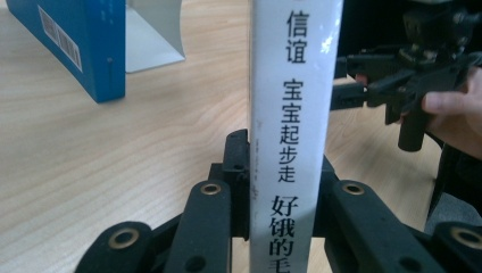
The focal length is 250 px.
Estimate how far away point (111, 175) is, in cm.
19.5
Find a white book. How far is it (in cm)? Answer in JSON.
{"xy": [294, 25], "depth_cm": 5.3}
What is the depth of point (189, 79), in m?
0.307
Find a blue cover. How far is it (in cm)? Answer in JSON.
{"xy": [82, 23], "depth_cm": 18.0}
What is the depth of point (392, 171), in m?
0.336
